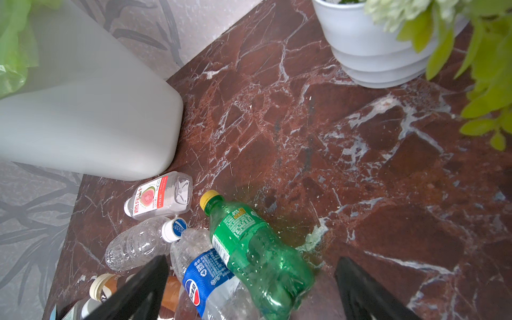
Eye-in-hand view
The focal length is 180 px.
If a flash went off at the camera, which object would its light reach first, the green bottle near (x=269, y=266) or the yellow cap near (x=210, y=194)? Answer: The green bottle.
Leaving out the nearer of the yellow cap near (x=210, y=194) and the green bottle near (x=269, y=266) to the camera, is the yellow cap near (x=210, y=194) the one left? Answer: Yes.
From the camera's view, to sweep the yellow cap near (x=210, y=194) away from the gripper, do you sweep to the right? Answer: No.
